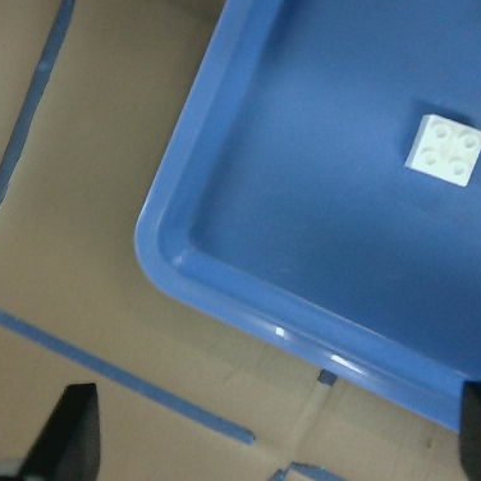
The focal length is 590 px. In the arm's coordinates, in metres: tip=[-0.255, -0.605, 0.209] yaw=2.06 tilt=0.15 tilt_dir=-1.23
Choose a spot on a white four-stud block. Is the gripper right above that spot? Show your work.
White four-stud block: at (444, 154)
Going straight down, the gripper lands at: (305, 238)
Gap right in the picture ≈ 0.081 m
Gap up in the picture ≈ 0.053 m
Picture right, in the arm's axes = (cos(yaw), sin(yaw)) = (cos(2.06), sin(2.06)) = (-0.470, 0.883)
Picture up, in the arm's axes = (-sin(yaw), cos(yaw)) = (-0.883, -0.470)
Move = gap right × picture right + gap up × picture up = 0.081 × (-0.470, 0.883) + 0.053 × (-0.883, -0.470) = (-0.085, 0.047) m
Goal = tip + move = (-0.255, -0.605) + (-0.085, 0.047) = (-0.340, -0.558) m
Length of the move = √((-0.085)² + 0.047²) = 0.097 m
Lined up (within 0.02 m)? 0.097 ≥ 0.02, so no
